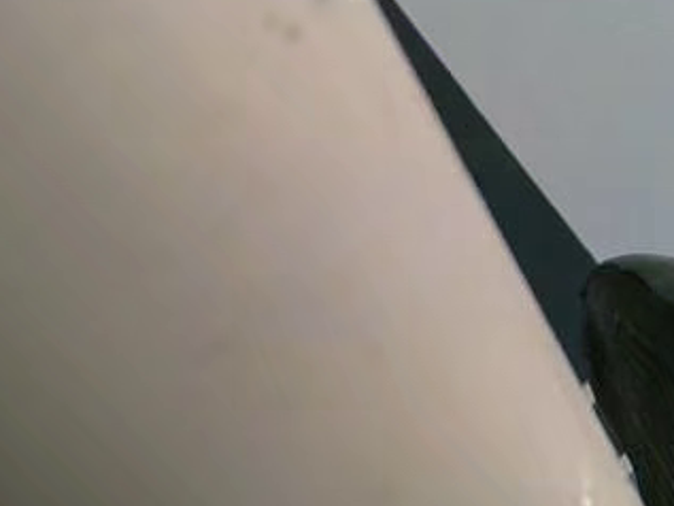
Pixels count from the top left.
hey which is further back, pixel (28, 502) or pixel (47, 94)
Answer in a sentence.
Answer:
I think pixel (28, 502).
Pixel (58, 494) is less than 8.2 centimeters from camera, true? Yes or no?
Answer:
Yes
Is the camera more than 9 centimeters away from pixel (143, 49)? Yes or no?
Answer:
No
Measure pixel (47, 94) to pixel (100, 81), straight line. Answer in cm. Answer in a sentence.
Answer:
I'd say 0.3 centimeters.
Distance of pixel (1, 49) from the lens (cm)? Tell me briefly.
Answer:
Around 4.5 centimeters.
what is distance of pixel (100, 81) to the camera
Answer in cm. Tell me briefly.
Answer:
4.5 centimeters from the camera.
